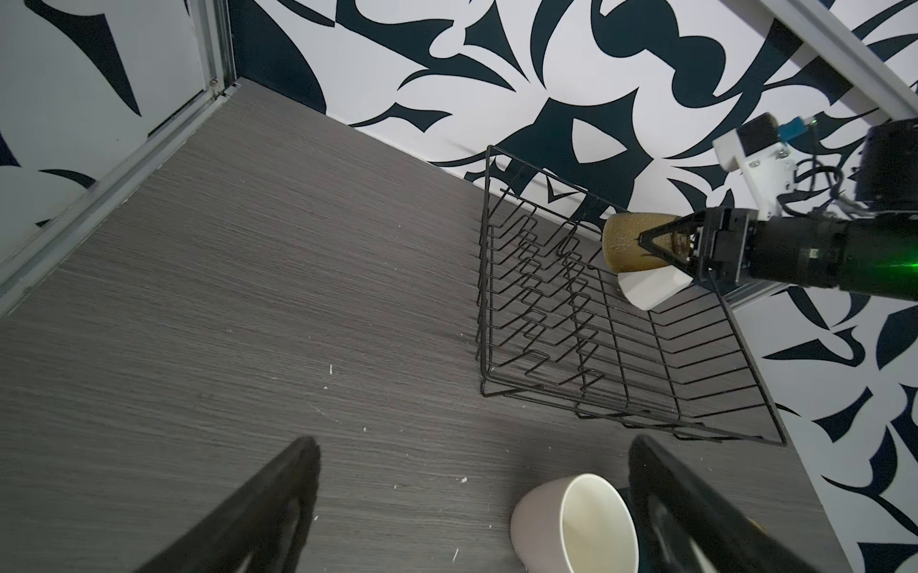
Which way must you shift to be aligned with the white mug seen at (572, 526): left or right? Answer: right
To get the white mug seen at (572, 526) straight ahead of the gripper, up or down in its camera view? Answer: down
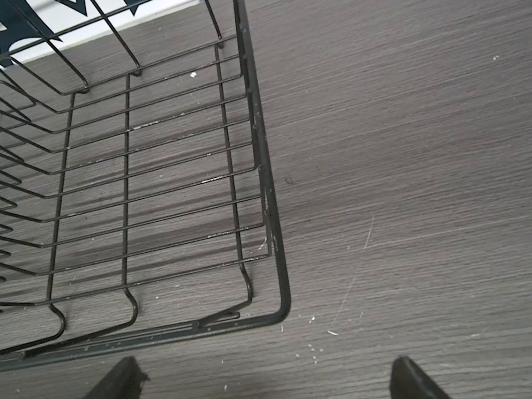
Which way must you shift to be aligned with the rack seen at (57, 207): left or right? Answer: left
